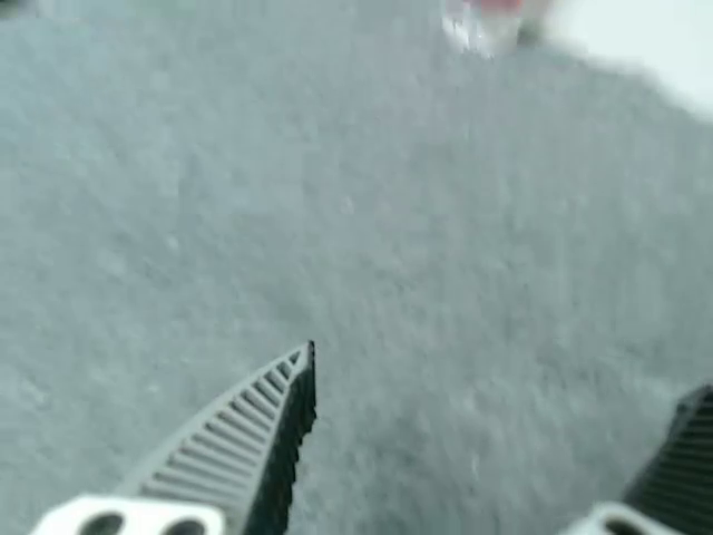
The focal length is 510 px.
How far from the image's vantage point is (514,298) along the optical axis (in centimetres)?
23.1

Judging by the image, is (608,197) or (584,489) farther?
(608,197)

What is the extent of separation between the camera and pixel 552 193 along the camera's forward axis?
26.9cm

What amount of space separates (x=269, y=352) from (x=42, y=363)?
81 mm

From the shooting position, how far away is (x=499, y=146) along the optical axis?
280mm

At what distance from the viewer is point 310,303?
0.691 feet

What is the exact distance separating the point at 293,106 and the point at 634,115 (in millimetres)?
215

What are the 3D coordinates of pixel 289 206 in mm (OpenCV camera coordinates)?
(-26, -25, 230)

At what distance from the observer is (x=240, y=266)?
211 mm

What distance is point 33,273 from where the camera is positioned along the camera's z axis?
0.657 feet

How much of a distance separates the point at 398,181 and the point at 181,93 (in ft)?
0.388

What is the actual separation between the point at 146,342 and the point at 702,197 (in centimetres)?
30.4

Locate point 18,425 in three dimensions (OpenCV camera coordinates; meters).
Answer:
(-0.112, 0.056, 0.173)

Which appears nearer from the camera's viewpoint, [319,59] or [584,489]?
[584,489]

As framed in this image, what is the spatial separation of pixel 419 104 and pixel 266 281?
0.141 meters

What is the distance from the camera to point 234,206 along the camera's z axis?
0.740 ft

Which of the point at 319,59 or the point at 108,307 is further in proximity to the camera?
the point at 319,59

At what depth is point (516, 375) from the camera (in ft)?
0.694

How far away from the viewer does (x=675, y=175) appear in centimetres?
29.7

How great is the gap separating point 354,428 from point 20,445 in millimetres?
114

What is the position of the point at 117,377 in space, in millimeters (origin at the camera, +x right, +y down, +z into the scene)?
(-84, 42, 186)
